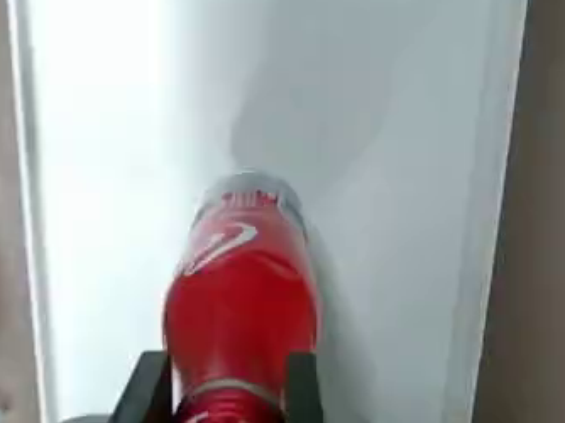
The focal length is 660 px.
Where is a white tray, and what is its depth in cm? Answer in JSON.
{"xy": [398, 98], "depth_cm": 37.2}
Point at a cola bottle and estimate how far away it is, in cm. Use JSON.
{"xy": [241, 276], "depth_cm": 20.6}
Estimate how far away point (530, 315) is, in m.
0.415
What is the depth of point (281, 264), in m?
0.216
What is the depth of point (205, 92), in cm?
36.4
